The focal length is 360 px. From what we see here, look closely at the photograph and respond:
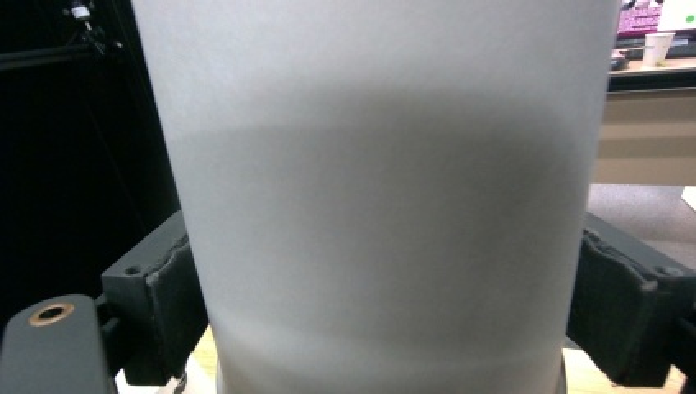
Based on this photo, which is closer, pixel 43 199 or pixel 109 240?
pixel 43 199

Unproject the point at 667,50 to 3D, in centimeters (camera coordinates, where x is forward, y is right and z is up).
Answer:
(118.2, 106.8, 48.8)

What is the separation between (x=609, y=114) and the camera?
4.119 ft

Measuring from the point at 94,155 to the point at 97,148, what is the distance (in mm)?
24

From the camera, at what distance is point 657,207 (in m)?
1.291

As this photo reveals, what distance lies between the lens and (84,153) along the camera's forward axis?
1.153 meters

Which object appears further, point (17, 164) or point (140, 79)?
point (140, 79)

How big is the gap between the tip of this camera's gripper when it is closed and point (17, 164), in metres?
1.279

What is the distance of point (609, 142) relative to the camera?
129.7 centimetres

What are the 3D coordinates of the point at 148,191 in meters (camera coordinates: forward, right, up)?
(1.346, -0.751, 0.020)

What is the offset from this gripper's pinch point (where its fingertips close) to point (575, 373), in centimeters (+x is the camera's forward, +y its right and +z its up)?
(26.5, 23.5, -18.2)

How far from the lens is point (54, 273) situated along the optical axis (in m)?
1.078

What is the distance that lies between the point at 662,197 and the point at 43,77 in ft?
6.982

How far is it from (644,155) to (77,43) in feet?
6.381

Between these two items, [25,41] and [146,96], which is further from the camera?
[146,96]

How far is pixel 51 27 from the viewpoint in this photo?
1.059 metres

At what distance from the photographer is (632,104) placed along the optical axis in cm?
122.3

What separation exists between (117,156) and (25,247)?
386 mm

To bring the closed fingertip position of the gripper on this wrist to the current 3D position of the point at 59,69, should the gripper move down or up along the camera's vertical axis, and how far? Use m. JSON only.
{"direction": "up", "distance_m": 0.386}

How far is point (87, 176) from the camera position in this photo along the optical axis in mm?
1163

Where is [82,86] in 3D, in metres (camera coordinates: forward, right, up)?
(1.126, -0.840, 0.352)

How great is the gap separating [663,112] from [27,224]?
80.51 inches

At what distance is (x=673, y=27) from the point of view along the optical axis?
136.3 centimetres

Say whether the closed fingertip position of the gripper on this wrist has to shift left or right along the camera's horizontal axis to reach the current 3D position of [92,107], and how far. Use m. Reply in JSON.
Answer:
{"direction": "left", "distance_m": 0.840}

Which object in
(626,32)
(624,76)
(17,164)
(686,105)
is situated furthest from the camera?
(626,32)

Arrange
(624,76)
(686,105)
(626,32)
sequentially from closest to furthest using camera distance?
1. (624,76)
2. (686,105)
3. (626,32)

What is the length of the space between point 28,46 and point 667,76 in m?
1.683
